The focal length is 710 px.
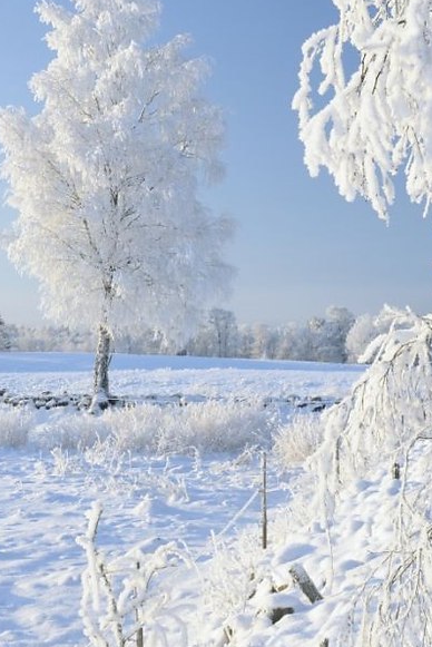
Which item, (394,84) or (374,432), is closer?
(394,84)

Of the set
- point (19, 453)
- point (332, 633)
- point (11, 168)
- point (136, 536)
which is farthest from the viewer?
point (11, 168)

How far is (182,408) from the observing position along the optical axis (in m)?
13.8

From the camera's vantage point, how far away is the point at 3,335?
5909 cm

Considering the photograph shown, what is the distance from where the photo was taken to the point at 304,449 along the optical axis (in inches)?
431

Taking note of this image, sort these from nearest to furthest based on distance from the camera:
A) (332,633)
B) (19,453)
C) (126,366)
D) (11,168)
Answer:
1. (332,633)
2. (19,453)
3. (11,168)
4. (126,366)

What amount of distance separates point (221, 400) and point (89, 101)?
7.49m

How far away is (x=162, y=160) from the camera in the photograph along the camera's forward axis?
16502 millimetres

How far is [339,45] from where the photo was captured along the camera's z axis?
2.09 m

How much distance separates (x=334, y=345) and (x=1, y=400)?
167 ft

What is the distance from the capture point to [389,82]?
1.64 m

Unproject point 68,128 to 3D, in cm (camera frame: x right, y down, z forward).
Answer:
(-324, -430, 1617)

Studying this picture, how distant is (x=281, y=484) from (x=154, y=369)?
1621 centimetres

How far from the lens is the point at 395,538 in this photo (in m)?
2.80

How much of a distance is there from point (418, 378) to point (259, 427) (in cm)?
1066

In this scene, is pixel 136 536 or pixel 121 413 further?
pixel 121 413

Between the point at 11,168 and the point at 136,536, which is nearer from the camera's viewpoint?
the point at 136,536

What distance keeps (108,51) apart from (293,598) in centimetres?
1498

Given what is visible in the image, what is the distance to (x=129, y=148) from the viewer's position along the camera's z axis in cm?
1621

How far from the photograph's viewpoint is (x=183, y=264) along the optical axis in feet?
54.5

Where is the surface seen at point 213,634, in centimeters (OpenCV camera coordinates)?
(-2, 223, 504)

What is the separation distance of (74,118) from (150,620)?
1534 cm

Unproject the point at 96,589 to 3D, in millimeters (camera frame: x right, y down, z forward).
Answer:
(-380, 851, 2274)
